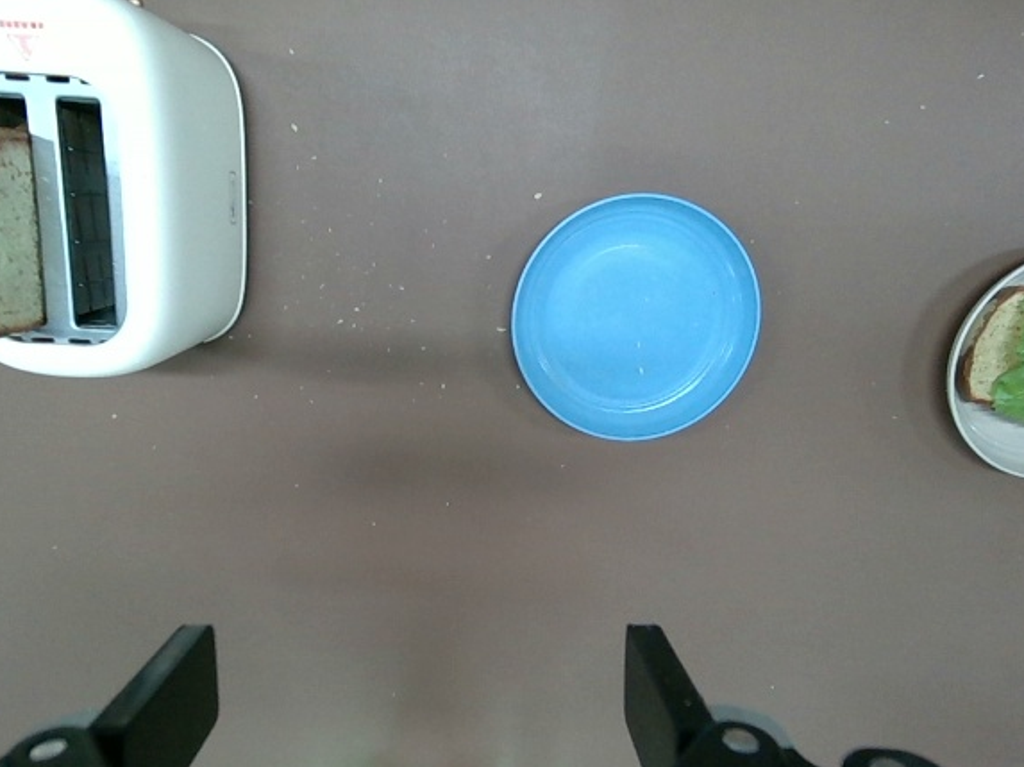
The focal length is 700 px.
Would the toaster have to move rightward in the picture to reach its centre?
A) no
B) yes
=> B) yes
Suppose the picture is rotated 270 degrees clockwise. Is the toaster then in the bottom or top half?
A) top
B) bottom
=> B) bottom
